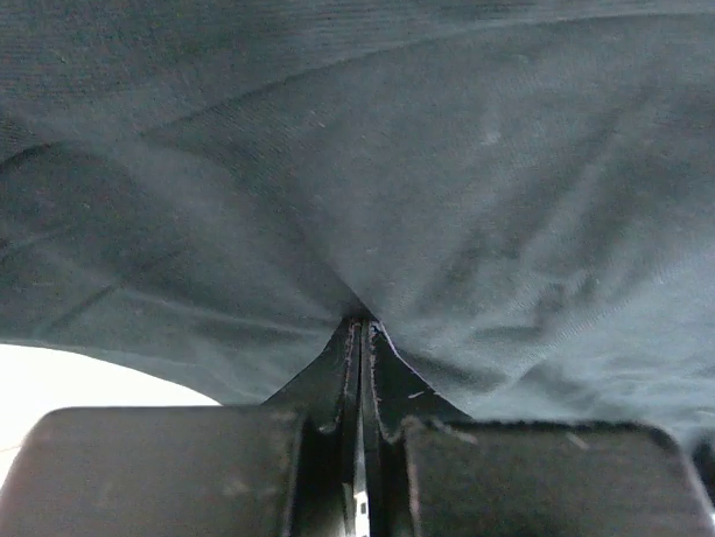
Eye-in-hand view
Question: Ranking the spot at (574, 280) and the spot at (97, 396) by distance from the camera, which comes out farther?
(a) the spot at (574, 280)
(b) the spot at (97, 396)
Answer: b

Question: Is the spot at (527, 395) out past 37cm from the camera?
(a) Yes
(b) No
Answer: b

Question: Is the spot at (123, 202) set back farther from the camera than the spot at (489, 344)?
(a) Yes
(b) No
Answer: b

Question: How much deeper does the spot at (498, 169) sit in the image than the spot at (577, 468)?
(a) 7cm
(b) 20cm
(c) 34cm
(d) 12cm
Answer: a

